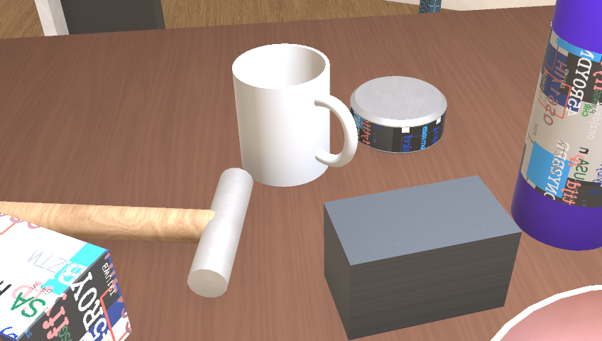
Query: How far does the camera sit from the block at (417, 255)?
Result: Maybe 14.2 in.
Query: Give me the range from the camera to the hammer at (160, 226).
Result: 17.7 in.
Query: Could you work out the distance between the can at (398, 114) and the mug at (288, 115)?
Result: Close to 4.3 in.
Query: how far away is the can at (398, 114) from the camera in this shot
Result: Somewhere near 21.0 in.
